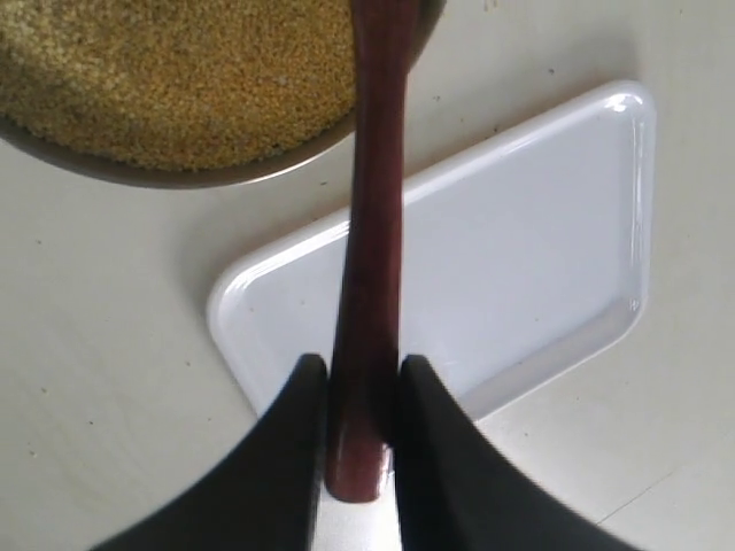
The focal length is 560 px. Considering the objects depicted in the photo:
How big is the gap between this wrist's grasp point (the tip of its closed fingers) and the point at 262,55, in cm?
10.6

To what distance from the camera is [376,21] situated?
10.6cm

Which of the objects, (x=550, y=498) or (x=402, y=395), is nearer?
(x=550, y=498)

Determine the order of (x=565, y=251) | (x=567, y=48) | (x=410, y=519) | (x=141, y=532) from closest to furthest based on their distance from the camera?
(x=141, y=532) → (x=410, y=519) → (x=567, y=48) → (x=565, y=251)

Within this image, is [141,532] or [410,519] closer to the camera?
[141,532]

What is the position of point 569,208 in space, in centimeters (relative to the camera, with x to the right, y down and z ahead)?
(12.0, -2.5, 33.4)

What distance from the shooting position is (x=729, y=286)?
450 millimetres

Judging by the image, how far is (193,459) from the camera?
1.011ft

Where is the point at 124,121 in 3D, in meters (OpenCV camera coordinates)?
(-0.067, -0.036, 0.160)

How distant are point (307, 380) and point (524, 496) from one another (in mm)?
44

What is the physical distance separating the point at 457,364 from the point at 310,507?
296mm

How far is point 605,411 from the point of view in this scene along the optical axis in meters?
0.463

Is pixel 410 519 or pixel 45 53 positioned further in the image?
pixel 45 53

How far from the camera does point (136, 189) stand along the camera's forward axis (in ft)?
0.750

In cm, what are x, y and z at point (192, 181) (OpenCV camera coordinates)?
(-5.0, -2.0, 16.5)

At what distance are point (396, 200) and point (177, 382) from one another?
211mm

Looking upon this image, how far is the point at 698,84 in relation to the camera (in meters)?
0.330

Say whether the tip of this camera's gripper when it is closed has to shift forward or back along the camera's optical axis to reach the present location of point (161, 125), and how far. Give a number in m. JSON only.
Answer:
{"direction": "forward", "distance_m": 0.043}

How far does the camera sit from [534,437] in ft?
1.437

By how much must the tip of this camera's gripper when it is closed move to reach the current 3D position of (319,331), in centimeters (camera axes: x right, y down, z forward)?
(-2.3, 1.1, 18.1)

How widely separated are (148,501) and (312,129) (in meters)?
0.239

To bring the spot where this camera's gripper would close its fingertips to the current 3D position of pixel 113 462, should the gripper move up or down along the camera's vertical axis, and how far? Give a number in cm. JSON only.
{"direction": "down", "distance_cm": 7.4}

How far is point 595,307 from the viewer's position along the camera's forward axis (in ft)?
1.282

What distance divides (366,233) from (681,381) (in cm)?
48.4

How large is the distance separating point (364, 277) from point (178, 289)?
17.2 cm

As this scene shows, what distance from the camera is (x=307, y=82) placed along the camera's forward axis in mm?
173

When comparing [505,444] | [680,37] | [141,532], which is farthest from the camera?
[505,444]
